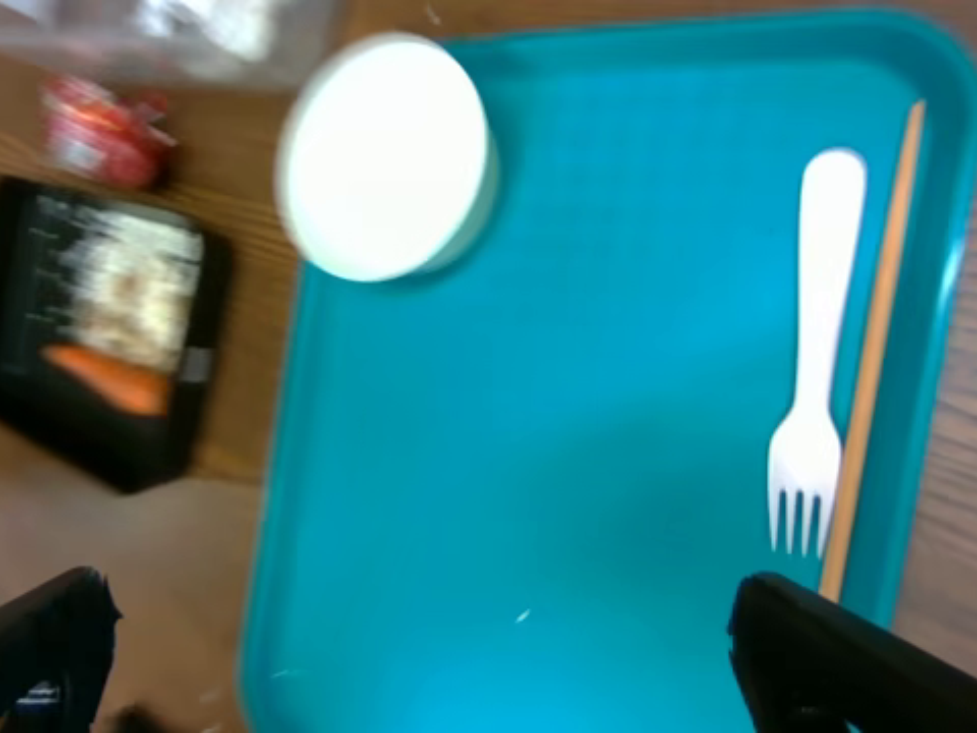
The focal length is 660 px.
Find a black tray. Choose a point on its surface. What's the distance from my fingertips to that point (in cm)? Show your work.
Where the fingertips would meet: at (420, 606), depth ≈ 9.5 cm
Black tray: at (13, 288), depth ≈ 55.2 cm
Ahead = object depth − fingertip depth = 55.2 − 9.5 = 45.7 cm
Right of the fingertips ≈ -34.4 cm
Down from the fingertips ≈ -9.9 cm
Distance = √(ahead² + right² + down²) = √(45.7² + (-34.4)² + (-9.9)²) = 58.1 cm
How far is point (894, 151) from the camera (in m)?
0.254
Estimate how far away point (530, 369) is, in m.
0.325
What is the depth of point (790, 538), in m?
0.267
